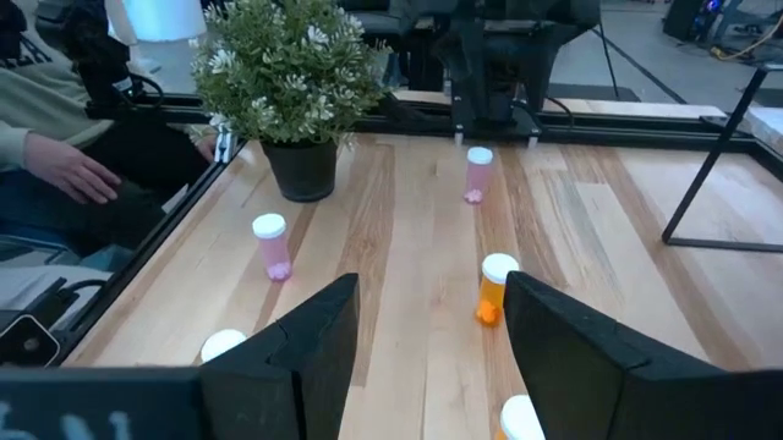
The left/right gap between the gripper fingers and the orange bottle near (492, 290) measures 0.06 m to the right.
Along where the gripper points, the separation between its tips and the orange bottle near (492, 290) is 0.17 m.
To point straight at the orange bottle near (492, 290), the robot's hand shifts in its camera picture down.
